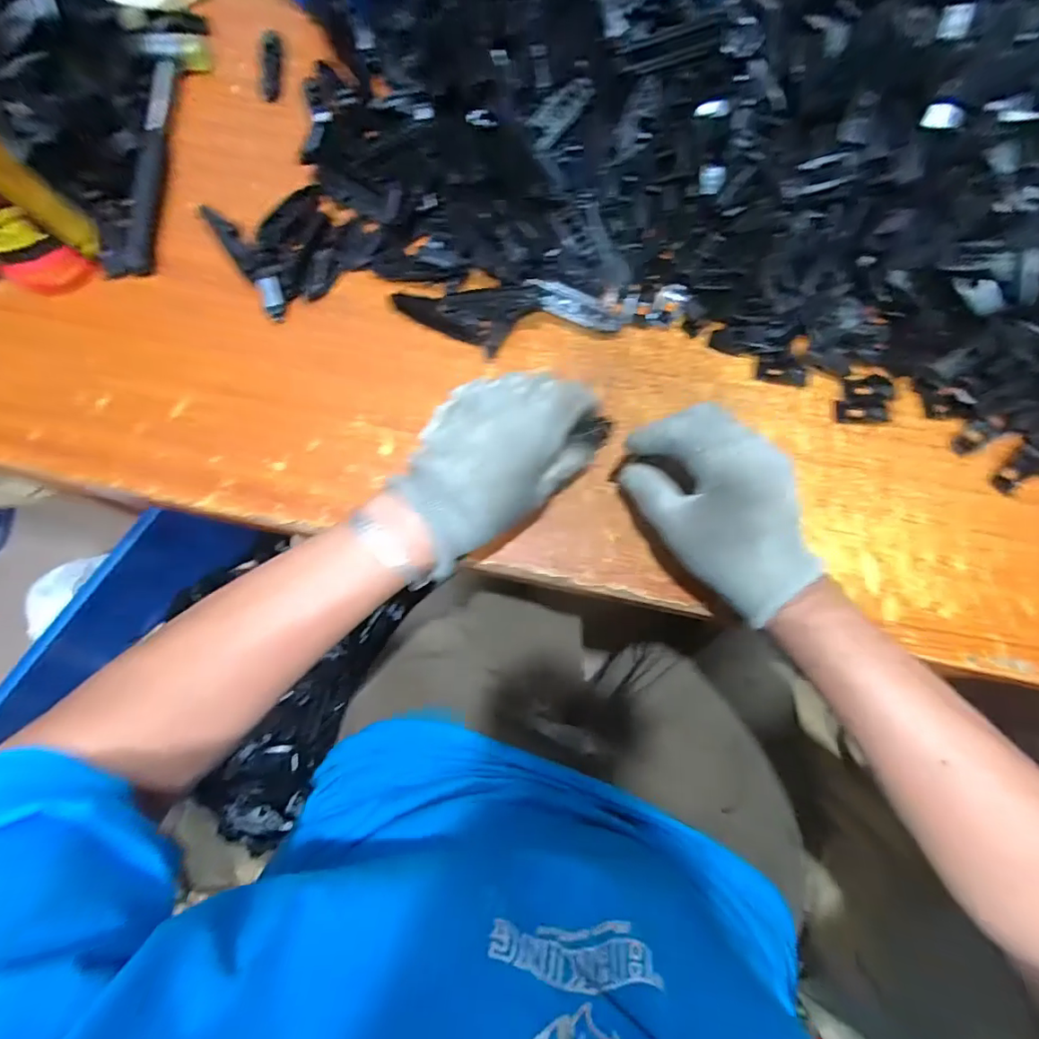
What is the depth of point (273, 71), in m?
0.469
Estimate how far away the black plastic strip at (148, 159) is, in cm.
43.2
